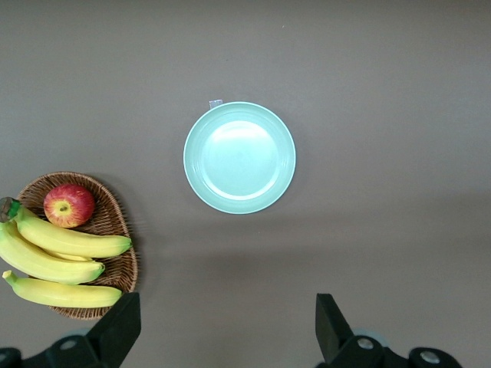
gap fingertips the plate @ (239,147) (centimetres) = 39.8
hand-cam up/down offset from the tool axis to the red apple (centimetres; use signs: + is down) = -0.7
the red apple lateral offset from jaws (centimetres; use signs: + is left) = 29.1
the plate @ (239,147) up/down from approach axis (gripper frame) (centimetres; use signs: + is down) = -10.1
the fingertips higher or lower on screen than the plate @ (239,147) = lower
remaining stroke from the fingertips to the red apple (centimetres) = 33.5
